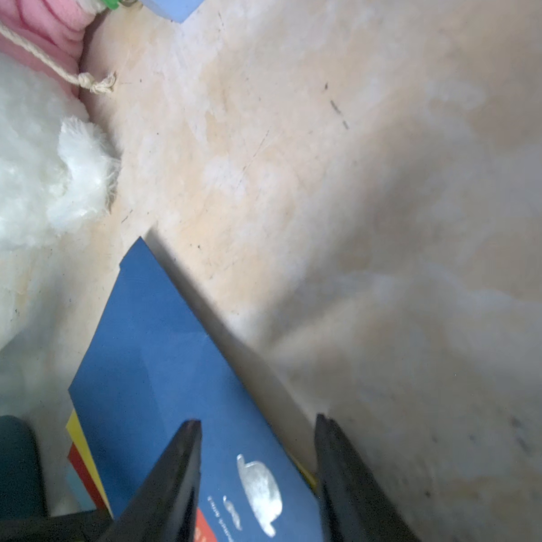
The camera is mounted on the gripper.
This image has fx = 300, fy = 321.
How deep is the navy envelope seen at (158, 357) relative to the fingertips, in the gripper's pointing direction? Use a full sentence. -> Looking down the gripper's axis, the fingertips are behind the navy envelope seen at (158, 357) by 4.5 cm.
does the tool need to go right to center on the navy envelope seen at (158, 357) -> nope
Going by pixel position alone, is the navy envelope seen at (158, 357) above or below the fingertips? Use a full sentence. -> In the image, the navy envelope seen at (158, 357) is above the fingertips.
